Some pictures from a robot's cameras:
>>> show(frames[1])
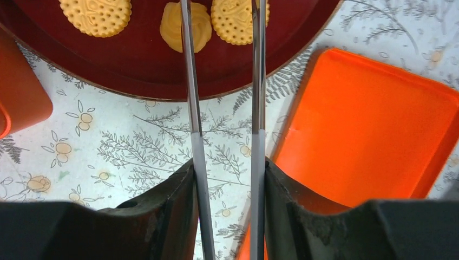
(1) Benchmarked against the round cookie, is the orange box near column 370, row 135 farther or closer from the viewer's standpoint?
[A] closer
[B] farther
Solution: B
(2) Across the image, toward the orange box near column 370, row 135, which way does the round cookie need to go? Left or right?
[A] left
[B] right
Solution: B
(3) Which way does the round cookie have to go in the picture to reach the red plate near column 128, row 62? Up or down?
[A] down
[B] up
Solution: A
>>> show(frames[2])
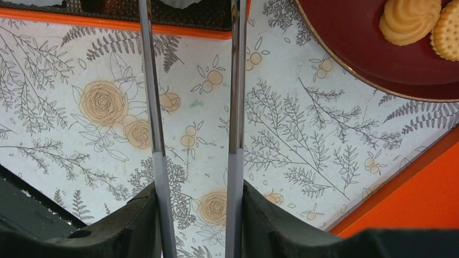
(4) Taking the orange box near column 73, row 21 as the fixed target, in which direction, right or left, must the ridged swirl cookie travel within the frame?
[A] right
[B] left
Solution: B
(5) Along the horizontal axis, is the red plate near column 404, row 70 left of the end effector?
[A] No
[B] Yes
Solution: A
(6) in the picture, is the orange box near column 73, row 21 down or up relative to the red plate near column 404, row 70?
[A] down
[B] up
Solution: B
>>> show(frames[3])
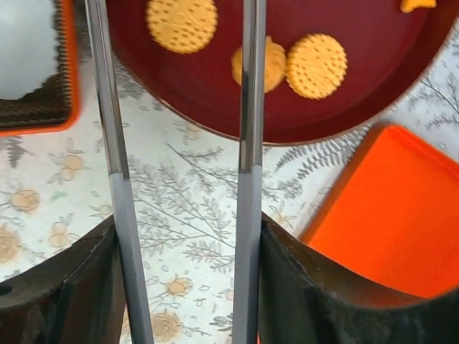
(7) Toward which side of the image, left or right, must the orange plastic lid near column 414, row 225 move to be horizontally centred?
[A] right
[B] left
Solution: B
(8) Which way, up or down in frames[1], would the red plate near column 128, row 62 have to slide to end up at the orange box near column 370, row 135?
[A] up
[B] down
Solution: B
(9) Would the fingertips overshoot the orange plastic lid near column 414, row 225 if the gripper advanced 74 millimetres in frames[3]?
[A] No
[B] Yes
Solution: A
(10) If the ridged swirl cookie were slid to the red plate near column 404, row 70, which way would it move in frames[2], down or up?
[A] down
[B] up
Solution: A
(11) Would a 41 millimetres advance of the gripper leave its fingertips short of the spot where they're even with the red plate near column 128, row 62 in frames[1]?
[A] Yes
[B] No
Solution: A
